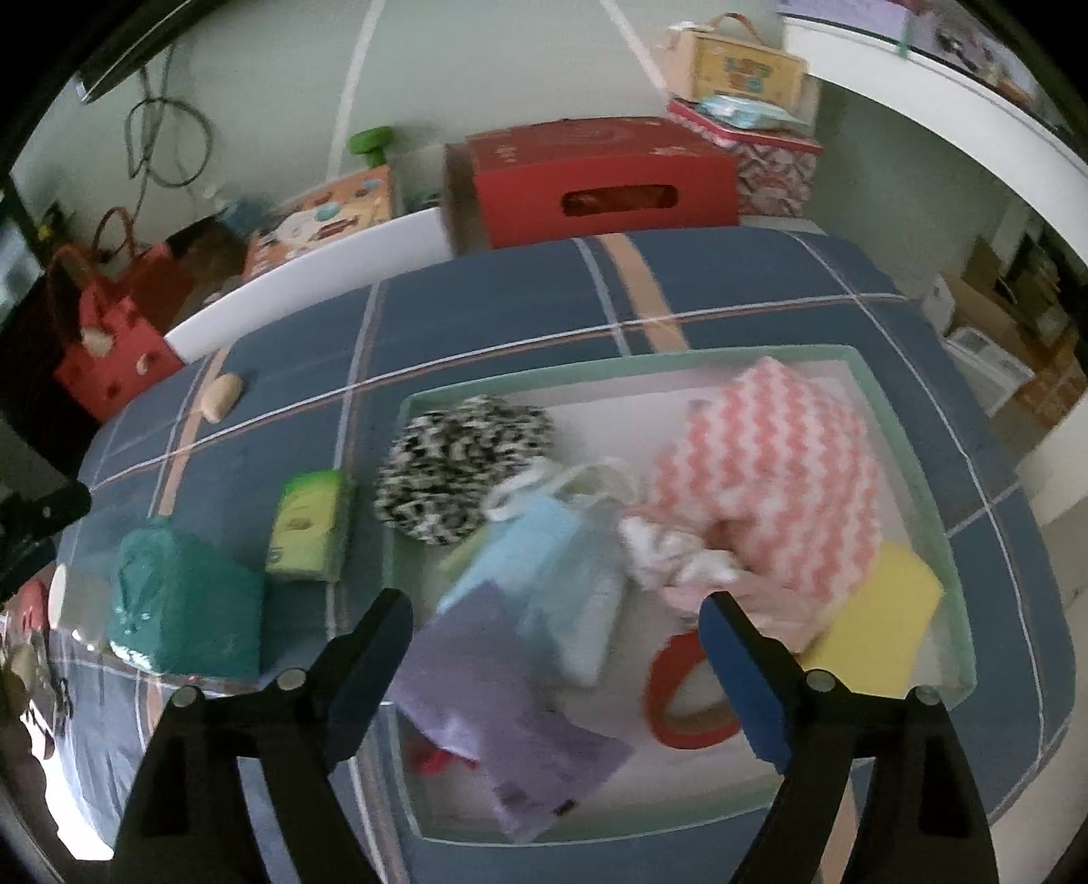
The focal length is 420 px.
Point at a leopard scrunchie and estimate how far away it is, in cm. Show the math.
Location: (456, 463)
Edges: (394, 528), (509, 404)
Span in pixels = sqrt((509 - 394)^2 + (528 - 404)^2) = 169 px
Actual span: about 8.4 cm
Depth = focal length * actual span / span in pixels = 420 * 8.4 / 169 = 20.9 cm
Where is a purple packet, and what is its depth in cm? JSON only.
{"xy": [504, 735], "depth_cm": 12.7}
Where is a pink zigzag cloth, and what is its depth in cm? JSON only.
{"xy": [783, 477], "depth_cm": 17.1}
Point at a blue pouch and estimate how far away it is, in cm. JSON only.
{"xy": [545, 565], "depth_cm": 16.5}
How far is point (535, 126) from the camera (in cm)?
47.5
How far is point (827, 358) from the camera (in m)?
0.23
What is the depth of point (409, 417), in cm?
22.5
